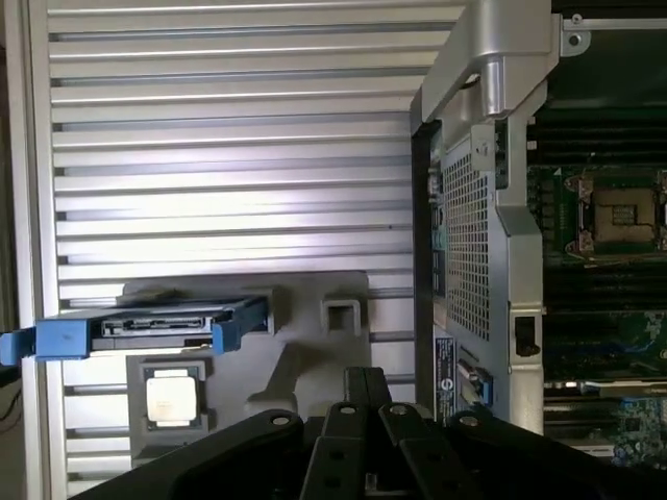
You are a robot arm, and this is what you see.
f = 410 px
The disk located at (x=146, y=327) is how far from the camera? About 21.6 cm.
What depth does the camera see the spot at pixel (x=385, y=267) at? About 36.8 cm.
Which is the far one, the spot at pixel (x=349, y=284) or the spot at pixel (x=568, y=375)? The spot at pixel (x=349, y=284).
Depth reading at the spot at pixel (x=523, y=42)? About 19.7 cm.
